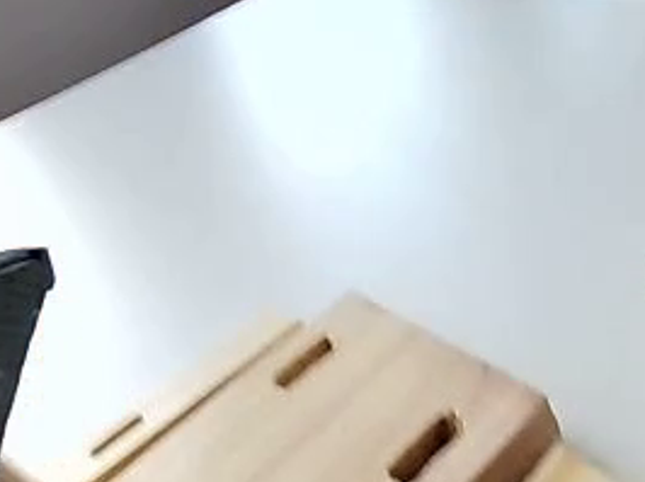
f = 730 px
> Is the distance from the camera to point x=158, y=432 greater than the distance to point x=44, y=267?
yes
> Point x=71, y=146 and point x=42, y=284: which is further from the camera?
point x=71, y=146
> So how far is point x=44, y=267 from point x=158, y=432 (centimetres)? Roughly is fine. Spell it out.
twenty-nine centimetres
